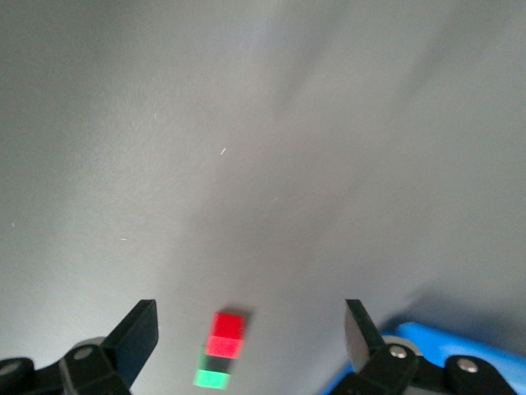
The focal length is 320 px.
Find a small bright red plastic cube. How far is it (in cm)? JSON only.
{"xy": [225, 341], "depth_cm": 36.7}
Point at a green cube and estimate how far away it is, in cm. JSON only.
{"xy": [207, 378], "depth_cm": 45.4}
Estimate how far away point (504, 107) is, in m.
0.27
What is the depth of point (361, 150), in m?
0.29
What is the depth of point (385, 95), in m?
0.26
